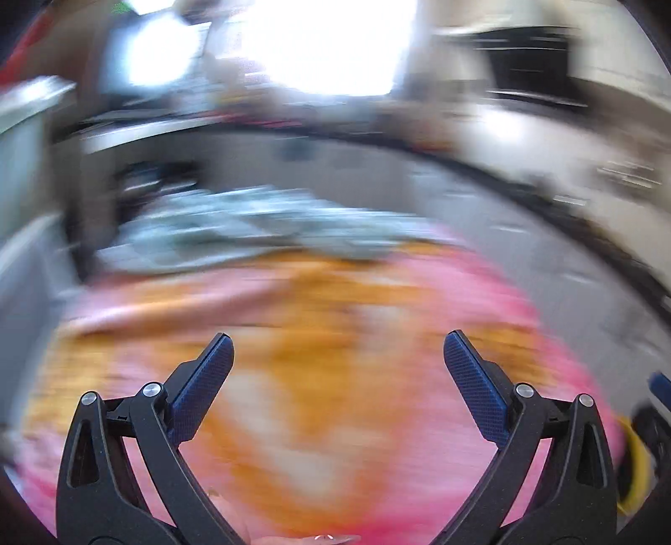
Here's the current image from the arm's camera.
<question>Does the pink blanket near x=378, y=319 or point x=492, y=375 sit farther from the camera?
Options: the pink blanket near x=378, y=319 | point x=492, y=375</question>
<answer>the pink blanket near x=378, y=319</answer>
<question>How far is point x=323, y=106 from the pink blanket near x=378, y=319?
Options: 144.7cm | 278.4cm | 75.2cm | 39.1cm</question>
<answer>144.7cm</answer>
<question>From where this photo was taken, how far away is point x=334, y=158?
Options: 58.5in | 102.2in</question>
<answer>58.5in</answer>
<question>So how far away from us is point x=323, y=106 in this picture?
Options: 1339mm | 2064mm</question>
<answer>1339mm</answer>
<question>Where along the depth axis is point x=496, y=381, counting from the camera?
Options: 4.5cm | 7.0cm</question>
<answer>7.0cm</answer>
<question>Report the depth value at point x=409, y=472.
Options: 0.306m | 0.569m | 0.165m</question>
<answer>0.165m</answer>
